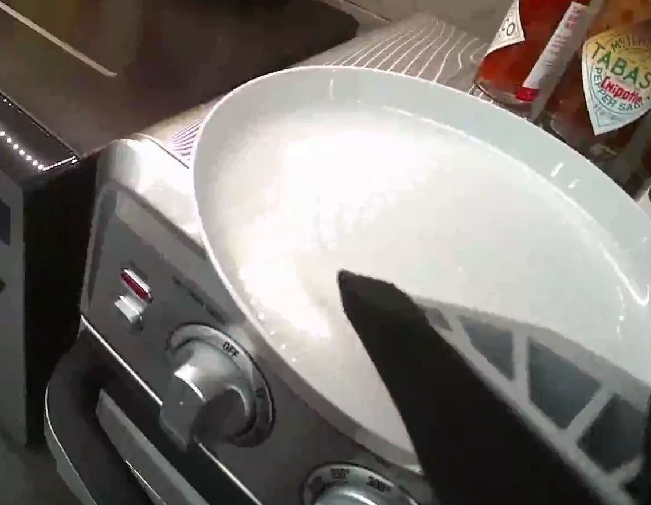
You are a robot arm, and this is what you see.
> What depth does the camera see pixel (x=545, y=435) at, in inches?
It's roughly 3 in from the lens.
> If you measured straight from pixel (x=348, y=195) to pixel (x=482, y=70) with a ruler, what would you get, in inches?
Roughly 6 in in a straight line.
> How far does the plate at (x=430, y=210) lie from the point of view of this shot, in inches?
Maybe 9 in.
